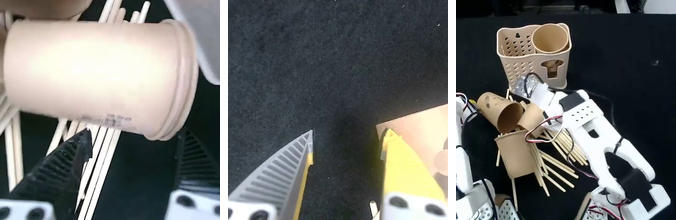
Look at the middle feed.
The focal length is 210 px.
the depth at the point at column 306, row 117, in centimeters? 15.2
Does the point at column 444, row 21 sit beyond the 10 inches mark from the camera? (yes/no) no
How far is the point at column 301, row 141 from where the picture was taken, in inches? 4.7
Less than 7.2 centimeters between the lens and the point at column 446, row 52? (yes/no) no
